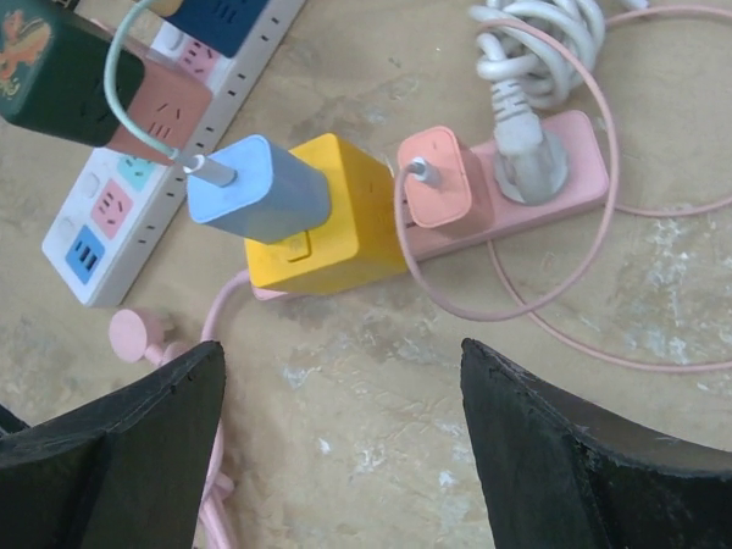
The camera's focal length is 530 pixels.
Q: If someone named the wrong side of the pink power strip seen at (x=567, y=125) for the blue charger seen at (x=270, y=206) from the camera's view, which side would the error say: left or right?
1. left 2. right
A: 2
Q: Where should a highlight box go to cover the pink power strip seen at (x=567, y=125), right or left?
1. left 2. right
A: 2
